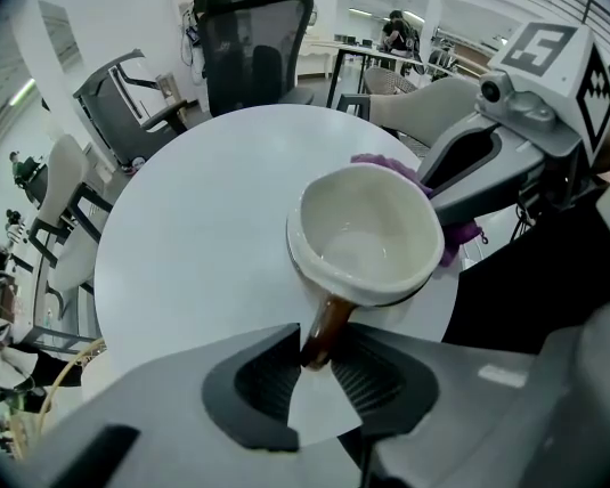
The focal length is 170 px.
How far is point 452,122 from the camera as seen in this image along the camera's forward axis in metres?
0.391

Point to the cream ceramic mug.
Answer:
[369,237]

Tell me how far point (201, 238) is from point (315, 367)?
17.2 centimetres

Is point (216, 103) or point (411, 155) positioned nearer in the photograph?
point (411, 155)

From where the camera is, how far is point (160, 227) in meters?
0.185

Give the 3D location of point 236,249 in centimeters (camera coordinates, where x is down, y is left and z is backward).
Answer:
(0.6, 7.3, -17.6)

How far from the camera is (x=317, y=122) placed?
0.280 metres

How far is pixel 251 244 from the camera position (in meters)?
0.179

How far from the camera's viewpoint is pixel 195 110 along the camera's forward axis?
190.0 cm

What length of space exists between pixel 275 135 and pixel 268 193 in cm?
13.4

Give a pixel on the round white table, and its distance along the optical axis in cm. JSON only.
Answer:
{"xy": [192, 216], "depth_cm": 19.3}

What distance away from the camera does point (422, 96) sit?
1.363 feet

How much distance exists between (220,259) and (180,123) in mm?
839

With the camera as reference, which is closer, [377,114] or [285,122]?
[285,122]

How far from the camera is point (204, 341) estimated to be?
0.134 metres

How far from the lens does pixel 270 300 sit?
15.4 cm

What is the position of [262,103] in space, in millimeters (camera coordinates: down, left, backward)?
(-678, 209, -676)

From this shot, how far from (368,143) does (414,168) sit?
0.087 m

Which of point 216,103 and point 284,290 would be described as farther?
point 216,103
